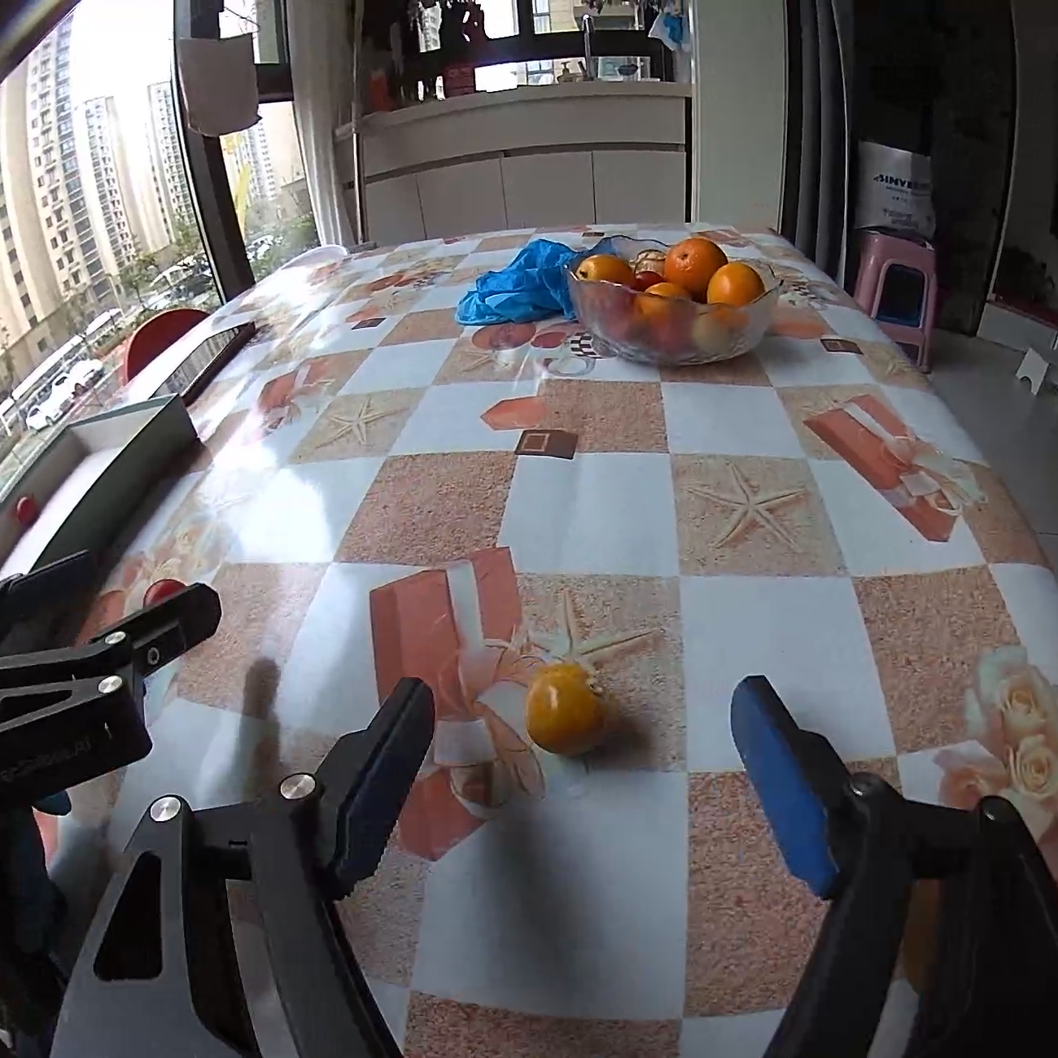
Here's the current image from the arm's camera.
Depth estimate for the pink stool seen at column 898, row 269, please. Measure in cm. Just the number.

118.9

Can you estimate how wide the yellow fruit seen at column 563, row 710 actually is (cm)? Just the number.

2.0

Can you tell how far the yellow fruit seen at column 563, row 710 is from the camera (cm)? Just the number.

11.4

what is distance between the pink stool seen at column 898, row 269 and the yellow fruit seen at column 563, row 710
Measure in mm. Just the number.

1780

